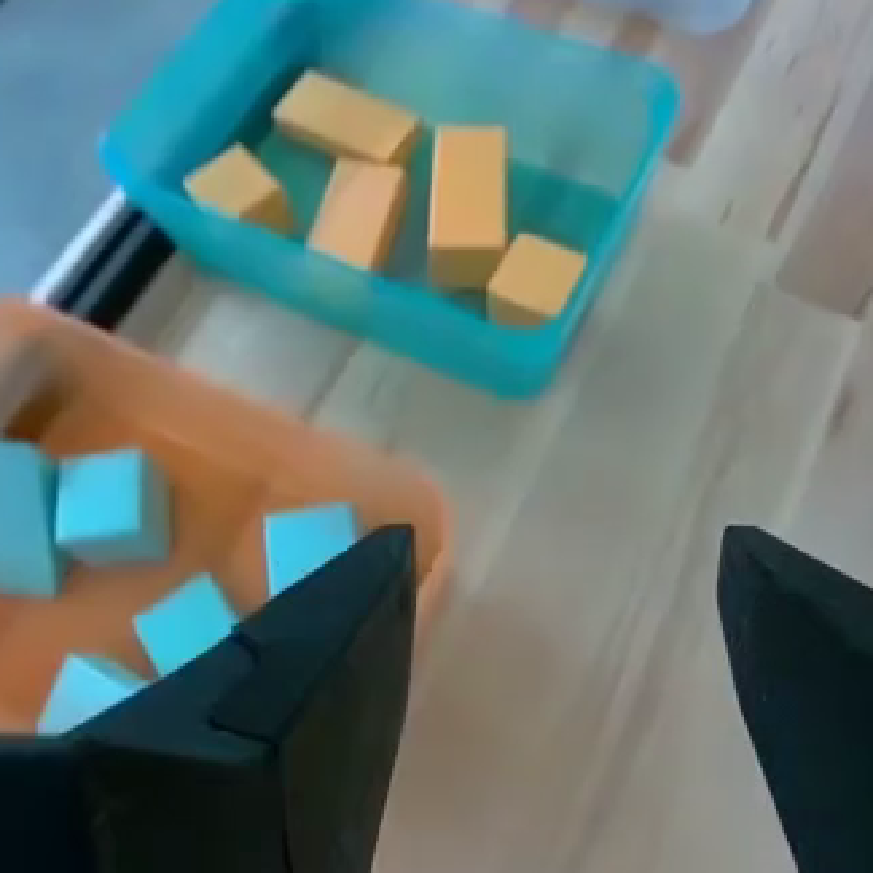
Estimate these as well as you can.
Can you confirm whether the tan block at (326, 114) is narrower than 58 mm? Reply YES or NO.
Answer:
YES
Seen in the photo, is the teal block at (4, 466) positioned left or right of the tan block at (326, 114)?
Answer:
left
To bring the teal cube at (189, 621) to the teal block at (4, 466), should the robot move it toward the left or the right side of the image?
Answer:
left
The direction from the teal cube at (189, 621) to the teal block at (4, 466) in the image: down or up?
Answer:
up
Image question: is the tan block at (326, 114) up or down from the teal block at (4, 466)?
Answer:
up
